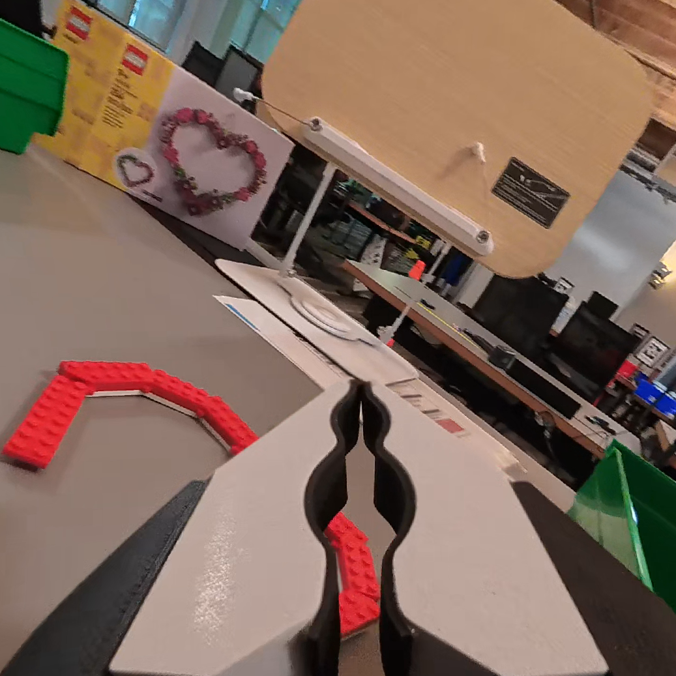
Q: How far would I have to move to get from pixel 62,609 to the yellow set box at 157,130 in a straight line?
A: 0.624 m
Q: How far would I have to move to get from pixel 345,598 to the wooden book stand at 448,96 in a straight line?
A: 0.496 m
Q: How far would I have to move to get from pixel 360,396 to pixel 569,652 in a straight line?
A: 0.077 m
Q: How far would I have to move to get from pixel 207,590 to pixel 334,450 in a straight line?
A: 0.039 m
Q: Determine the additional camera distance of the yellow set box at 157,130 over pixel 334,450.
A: 0.520 m
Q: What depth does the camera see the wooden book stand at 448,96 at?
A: 0.556 m
